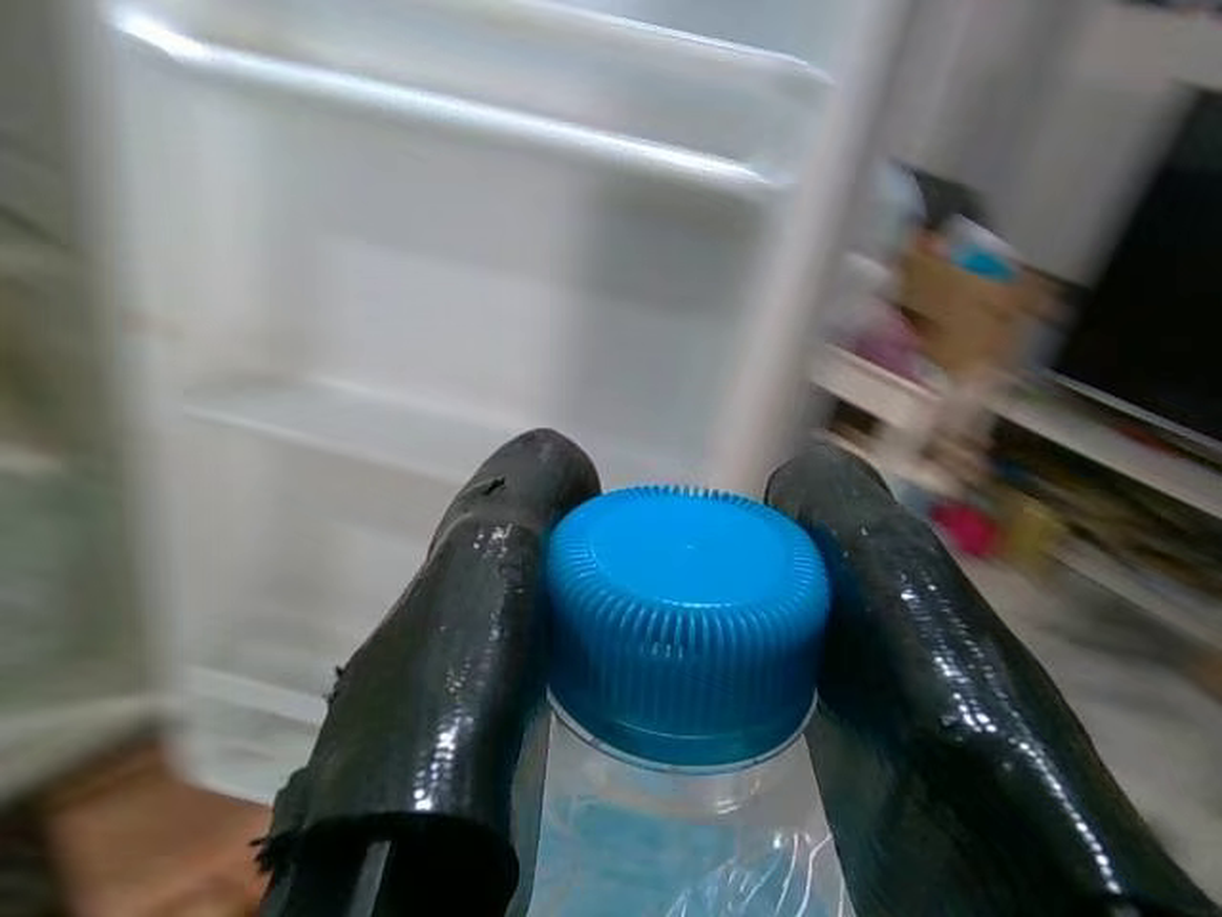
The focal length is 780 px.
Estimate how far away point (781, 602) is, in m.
0.070
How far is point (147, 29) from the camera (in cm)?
38.2
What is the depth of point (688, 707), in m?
0.069
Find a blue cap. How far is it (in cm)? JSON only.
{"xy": [690, 593], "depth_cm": 7.0}
